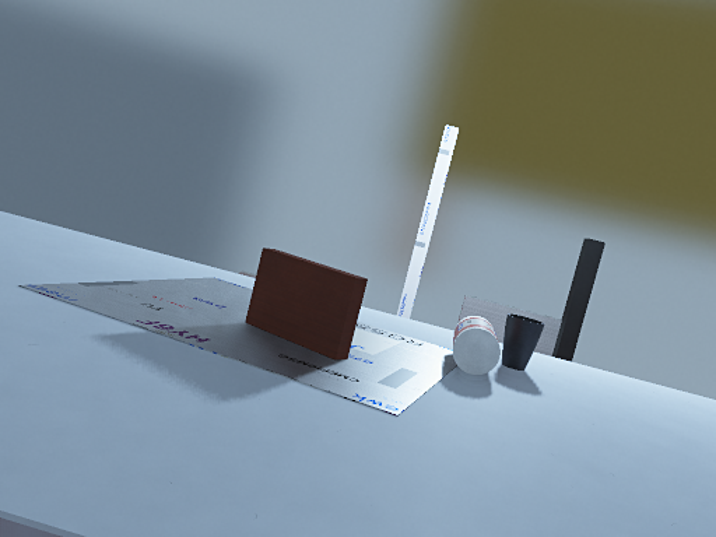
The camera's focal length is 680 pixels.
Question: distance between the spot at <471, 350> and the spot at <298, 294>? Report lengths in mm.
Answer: 236

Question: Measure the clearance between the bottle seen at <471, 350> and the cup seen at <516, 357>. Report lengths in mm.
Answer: 16

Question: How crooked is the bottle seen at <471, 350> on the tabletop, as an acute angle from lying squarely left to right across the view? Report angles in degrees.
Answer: 81

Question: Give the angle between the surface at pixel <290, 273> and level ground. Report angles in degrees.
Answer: 90

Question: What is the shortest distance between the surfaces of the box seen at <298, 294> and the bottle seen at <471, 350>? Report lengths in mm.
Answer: 158

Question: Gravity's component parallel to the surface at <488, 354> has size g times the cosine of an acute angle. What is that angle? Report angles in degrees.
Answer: 0

